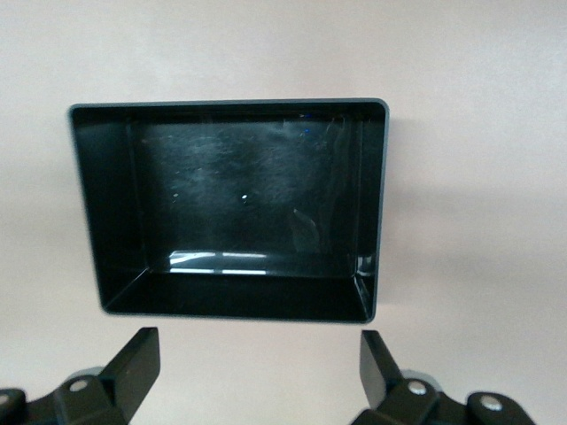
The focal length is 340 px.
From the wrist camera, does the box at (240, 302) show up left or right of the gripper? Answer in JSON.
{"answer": "left"}

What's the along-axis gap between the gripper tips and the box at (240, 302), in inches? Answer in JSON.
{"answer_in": 8.9}

